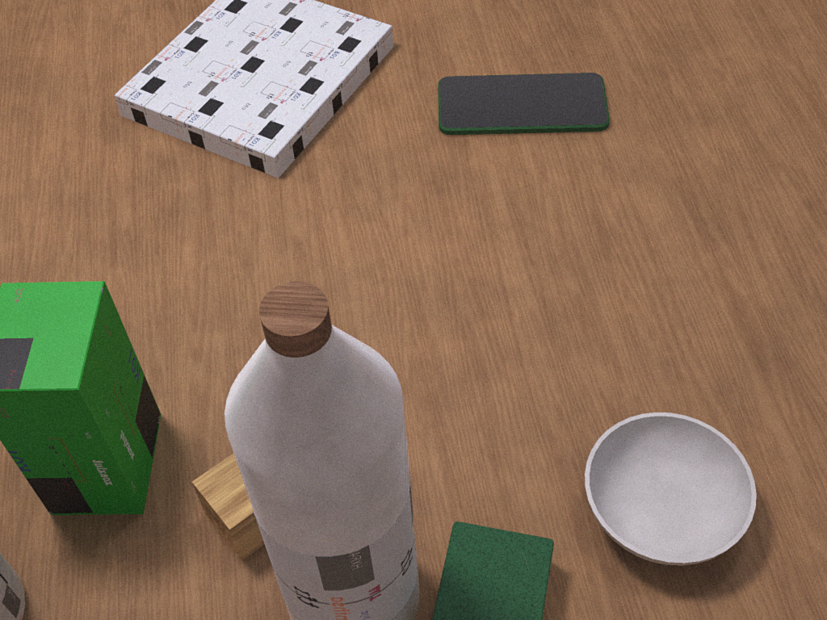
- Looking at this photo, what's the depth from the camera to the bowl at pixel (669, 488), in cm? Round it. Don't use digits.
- seventy-four centimetres
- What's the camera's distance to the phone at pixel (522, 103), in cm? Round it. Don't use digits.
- ninety-eight centimetres
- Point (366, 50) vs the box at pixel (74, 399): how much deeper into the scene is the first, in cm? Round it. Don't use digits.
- thirty-eight centimetres
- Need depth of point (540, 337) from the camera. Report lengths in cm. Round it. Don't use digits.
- eighty-three centimetres
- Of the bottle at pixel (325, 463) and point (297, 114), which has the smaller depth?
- the bottle at pixel (325, 463)
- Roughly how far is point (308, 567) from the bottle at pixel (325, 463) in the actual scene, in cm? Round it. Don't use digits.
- eleven centimetres
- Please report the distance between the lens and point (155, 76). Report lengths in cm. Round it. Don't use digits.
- one hundred centimetres
